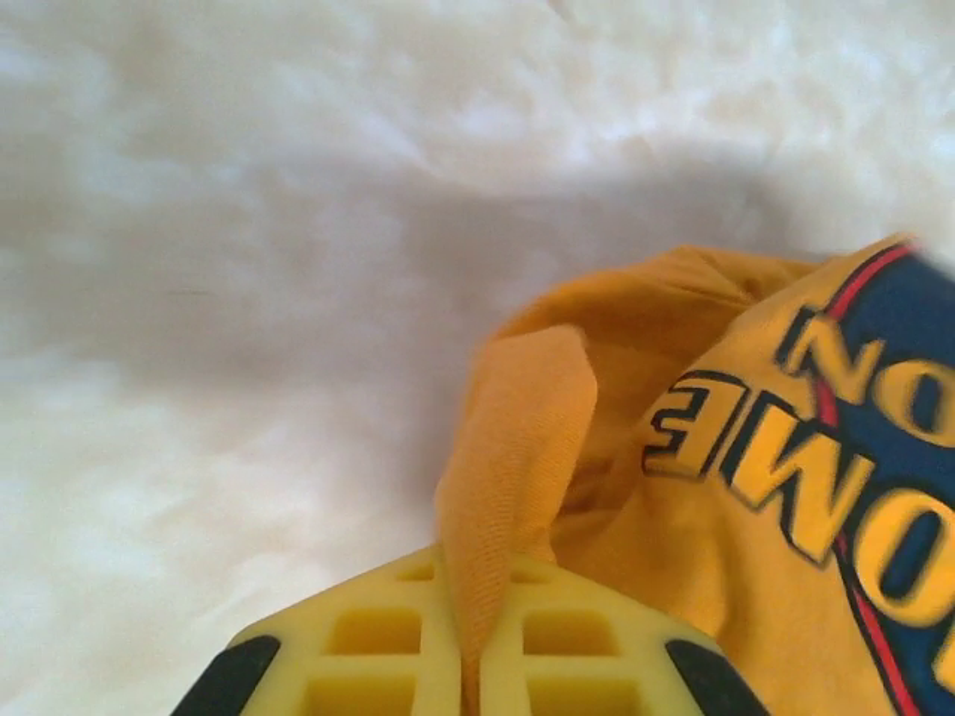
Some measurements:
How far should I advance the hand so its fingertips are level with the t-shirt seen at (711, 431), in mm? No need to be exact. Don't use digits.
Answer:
forty-seven millimetres
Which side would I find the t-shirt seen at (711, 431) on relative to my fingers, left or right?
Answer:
right
